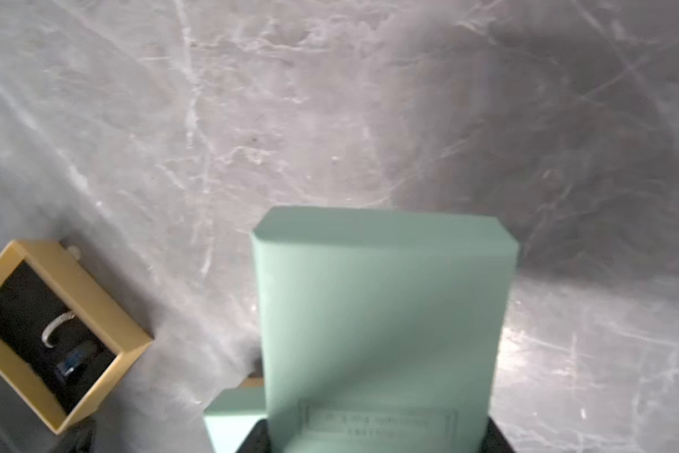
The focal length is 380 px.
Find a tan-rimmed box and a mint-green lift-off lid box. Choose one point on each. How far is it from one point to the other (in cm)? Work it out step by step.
Tan-rimmed box: pixel (46, 257), depth ≈ 19.4 cm
Mint-green lift-off lid box: pixel (372, 299), depth ≈ 7.2 cm
Difference in the image plane ≈ 16.6 cm
Depth difference = 19.4 - 7.2 = 12.2 cm
Straight-line distance = √(difference in the image plane² + depth difference²) = √(16.6² + 12.2²) = 20.6 cm
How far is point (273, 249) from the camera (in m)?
0.07
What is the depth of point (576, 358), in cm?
13.9
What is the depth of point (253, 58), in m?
0.15
